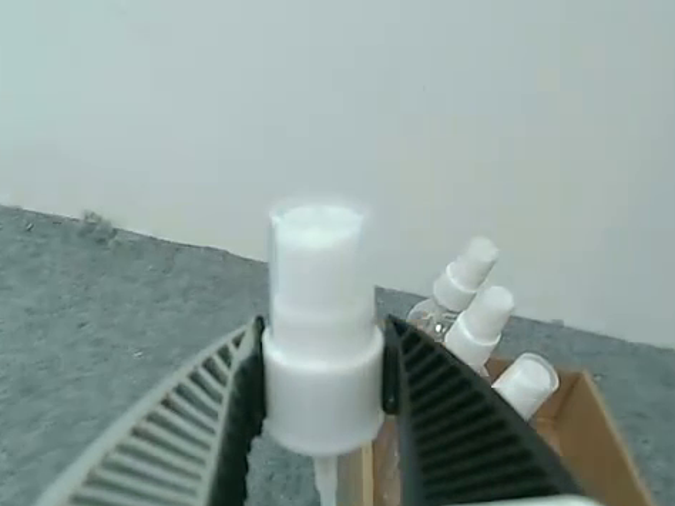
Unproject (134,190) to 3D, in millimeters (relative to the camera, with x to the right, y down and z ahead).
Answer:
(-194, -60, 619)

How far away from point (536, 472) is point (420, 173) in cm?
52.2

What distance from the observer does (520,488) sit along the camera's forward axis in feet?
0.268

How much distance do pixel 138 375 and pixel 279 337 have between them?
34.3 cm

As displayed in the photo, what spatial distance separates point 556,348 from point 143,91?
43.2 centimetres

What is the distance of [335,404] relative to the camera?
12.0 cm

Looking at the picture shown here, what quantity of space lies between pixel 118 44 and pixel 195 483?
0.545 m

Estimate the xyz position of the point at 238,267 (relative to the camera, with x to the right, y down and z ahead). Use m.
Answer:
(-0.086, 0.012, 0.559)

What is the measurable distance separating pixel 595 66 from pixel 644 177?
4.55 inches

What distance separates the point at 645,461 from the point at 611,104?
0.927 ft

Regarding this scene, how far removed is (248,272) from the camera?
0.554 m

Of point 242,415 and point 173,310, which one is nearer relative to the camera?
point 242,415

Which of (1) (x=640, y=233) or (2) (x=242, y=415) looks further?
(1) (x=640, y=233)

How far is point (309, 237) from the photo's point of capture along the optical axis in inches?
4.33

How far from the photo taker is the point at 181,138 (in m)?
0.591

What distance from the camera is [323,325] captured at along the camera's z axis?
11.5 centimetres

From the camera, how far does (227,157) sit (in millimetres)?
599

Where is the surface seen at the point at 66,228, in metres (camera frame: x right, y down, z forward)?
(-0.228, -0.021, 0.547)

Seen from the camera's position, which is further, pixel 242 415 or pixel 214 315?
pixel 214 315

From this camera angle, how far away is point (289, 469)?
38.6cm

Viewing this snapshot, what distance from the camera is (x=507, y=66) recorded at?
53.1cm
